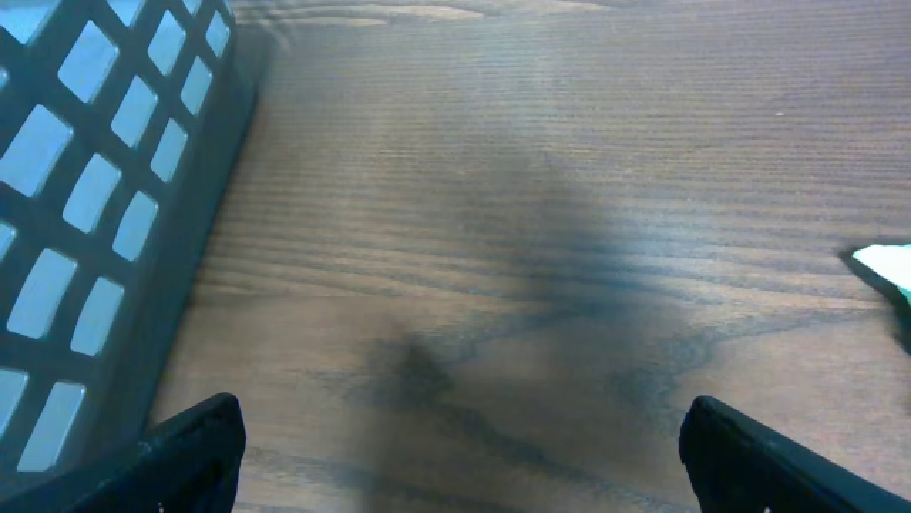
what sideways move puts the gripper in line with the grey basket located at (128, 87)?
[A] right: 0.117m
[B] left: 0.117m
B

Compute the distance along the gripper's forward axis from the finger tips to the grey basket.
[A] 0.064m
[B] 0.102m
B

